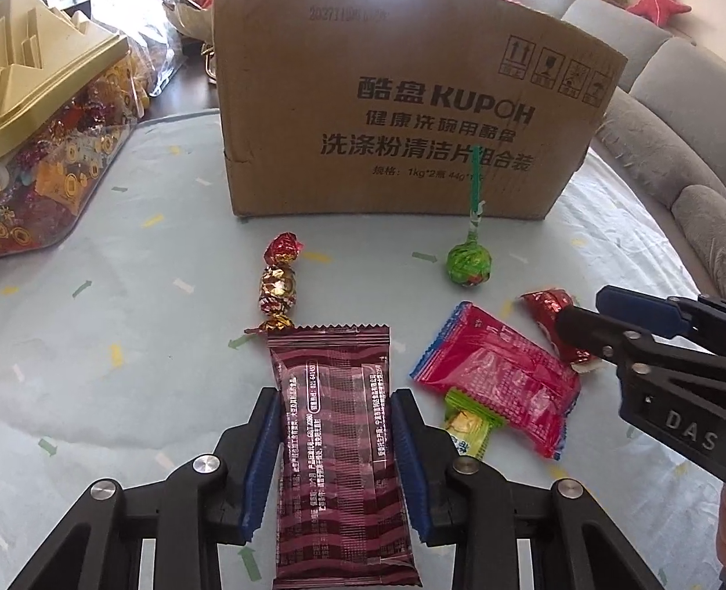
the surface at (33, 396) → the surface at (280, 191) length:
18.2 cm
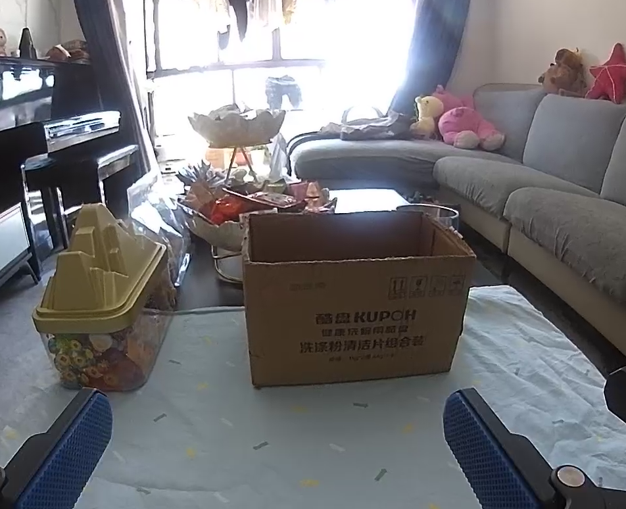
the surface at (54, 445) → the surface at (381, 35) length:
398.7 cm
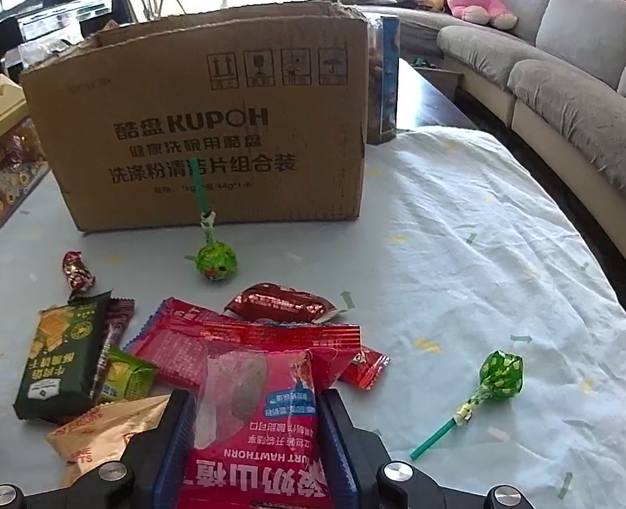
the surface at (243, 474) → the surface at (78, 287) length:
19.1 cm
